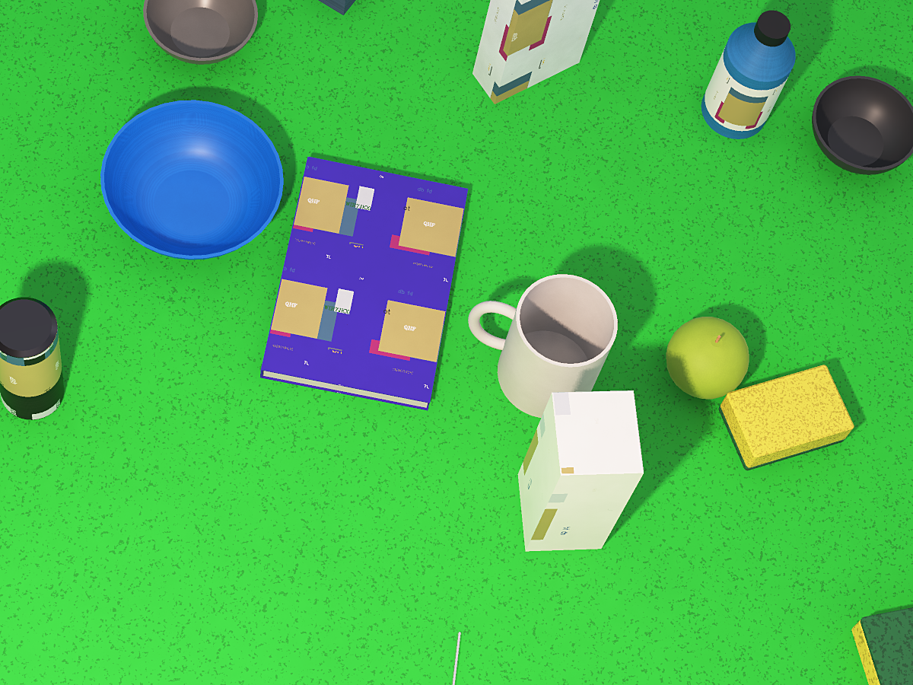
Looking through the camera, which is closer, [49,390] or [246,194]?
[49,390]

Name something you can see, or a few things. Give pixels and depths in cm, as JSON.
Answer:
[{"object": "bottle", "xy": [749, 77], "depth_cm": 187.5}, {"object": "book", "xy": [365, 284], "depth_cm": 183.4}]

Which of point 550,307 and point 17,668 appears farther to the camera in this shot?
point 550,307

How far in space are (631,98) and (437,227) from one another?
24.6 centimetres

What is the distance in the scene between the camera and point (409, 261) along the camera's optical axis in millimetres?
1849

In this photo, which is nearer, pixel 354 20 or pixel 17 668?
pixel 17 668

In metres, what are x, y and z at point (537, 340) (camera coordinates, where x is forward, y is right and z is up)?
(1.846, 0.072, 0.002)

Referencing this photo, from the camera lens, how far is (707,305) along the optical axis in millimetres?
1887

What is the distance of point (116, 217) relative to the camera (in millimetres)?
1795

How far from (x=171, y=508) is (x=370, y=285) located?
266 millimetres

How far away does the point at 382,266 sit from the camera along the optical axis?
1.84 metres

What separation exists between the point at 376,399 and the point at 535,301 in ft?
0.53

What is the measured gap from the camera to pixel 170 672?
1682mm

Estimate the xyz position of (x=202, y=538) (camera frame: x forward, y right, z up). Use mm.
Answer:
(1733, -211, -163)

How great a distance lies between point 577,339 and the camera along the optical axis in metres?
1.84

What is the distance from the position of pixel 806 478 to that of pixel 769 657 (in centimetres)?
16.9

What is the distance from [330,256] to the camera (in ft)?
6.04

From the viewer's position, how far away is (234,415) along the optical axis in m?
1.78
